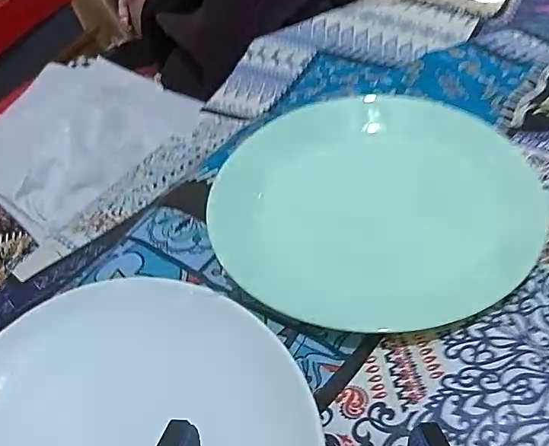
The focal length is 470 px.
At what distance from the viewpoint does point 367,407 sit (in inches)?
6.77

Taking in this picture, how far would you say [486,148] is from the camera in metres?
0.264

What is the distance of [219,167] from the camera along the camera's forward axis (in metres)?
0.310

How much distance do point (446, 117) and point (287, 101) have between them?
0.696ft

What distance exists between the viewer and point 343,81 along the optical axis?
0.465 meters

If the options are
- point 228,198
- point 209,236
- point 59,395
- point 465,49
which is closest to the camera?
point 59,395

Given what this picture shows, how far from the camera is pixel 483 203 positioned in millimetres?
241

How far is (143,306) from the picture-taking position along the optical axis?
220 mm

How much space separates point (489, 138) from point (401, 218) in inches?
3.30

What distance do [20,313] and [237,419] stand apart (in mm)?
181

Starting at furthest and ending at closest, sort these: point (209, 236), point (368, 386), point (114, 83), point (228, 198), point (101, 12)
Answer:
point (101, 12), point (114, 83), point (228, 198), point (209, 236), point (368, 386)

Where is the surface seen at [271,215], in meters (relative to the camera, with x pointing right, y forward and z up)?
(-0.002, 0.266, 0.004)

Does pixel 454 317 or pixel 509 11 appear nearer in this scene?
pixel 454 317

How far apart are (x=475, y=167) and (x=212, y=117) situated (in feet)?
1.009

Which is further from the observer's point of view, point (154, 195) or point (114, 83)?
point (114, 83)

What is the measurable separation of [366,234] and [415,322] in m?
0.068

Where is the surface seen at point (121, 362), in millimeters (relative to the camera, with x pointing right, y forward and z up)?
(-74, 210, -64)

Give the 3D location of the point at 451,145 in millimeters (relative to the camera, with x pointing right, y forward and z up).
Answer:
(108, 278, 52)

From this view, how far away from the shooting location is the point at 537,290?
0.190 m

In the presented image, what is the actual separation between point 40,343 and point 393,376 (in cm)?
17.5

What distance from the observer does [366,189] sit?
0.270 m

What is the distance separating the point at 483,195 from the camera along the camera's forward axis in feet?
0.805
